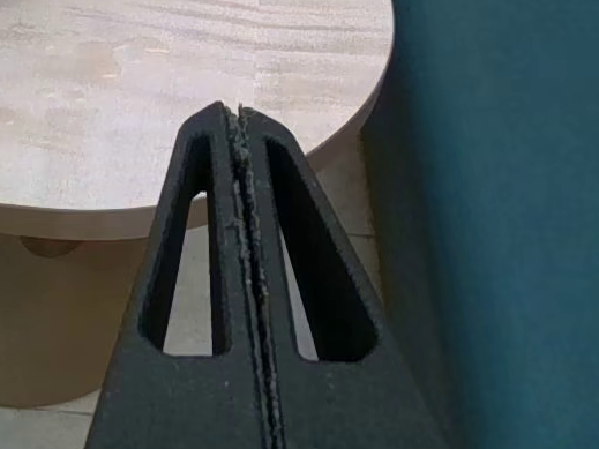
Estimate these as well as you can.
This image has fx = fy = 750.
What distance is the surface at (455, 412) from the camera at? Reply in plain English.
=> That's 0.620 metres.
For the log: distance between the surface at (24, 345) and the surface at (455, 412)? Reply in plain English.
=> About 0.630 metres, straight-line.
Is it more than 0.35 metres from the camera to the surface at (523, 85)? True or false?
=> True
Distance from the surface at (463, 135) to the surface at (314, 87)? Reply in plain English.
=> Best guess: 0.409 metres.
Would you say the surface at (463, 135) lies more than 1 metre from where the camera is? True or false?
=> False
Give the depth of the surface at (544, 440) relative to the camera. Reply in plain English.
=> The camera is 0.559 metres from the surface at (544, 440).
